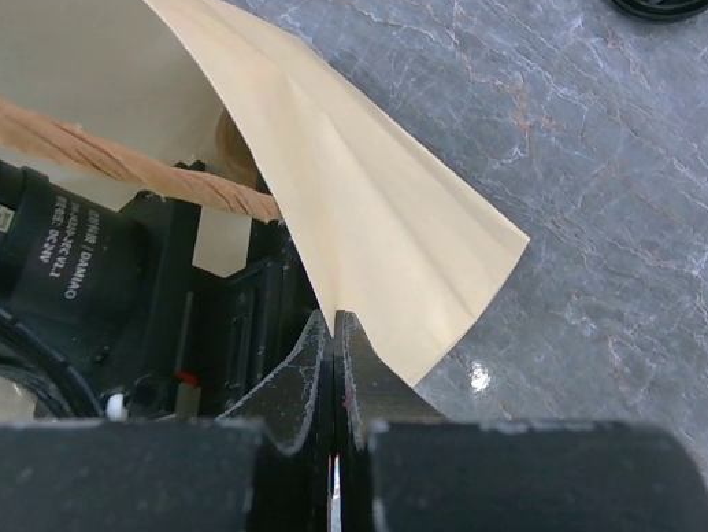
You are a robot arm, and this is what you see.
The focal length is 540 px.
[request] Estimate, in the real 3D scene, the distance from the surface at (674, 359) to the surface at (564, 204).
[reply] 0.128m
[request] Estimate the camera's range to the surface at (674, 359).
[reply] 0.369m
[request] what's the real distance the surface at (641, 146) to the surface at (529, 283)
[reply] 0.123m
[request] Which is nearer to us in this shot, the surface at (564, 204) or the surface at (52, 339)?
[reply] the surface at (52, 339)
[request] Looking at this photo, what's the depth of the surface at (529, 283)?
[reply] 0.386m
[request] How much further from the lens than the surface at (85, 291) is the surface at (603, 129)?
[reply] 0.228m
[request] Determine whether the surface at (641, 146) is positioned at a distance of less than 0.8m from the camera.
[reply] yes
